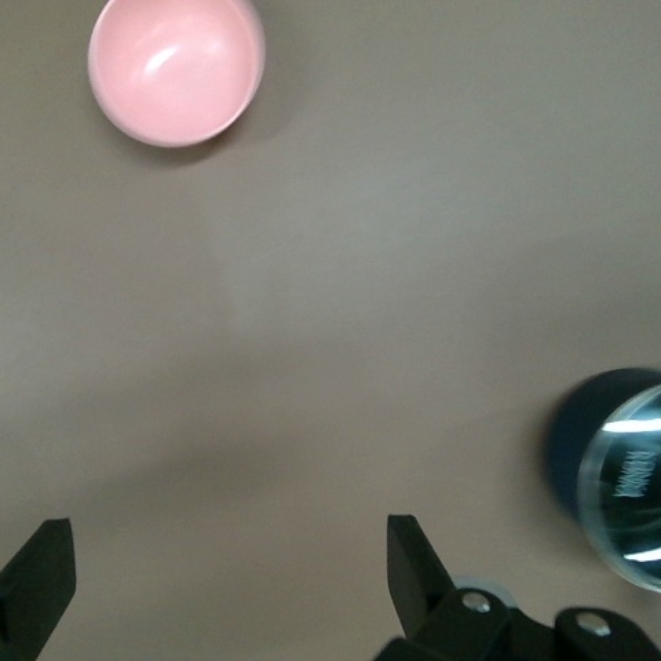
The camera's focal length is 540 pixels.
Work out how far left or right the black pot located at 636,468 is from the claw. [millimeters]
Answer: right 290 millimeters
How much reach is still needed along the approach axis to get level with the black pot located at 636,468? [millimeters]
Answer: 222 millimeters
